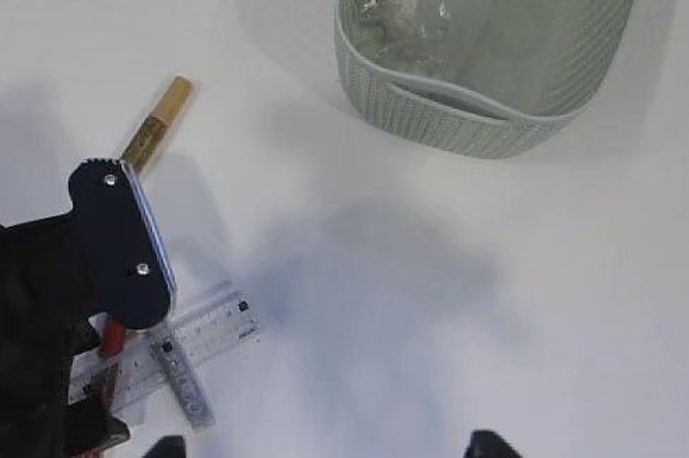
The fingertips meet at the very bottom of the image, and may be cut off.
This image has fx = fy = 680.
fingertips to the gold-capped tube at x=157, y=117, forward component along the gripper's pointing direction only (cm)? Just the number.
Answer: 34.2
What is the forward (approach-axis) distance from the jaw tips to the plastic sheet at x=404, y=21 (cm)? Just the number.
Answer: 35.9
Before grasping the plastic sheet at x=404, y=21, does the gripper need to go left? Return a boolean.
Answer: false
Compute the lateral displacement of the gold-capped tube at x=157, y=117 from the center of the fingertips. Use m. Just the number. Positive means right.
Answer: -0.097
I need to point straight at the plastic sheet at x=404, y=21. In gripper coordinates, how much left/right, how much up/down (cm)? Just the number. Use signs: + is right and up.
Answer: 5.7, 5.9
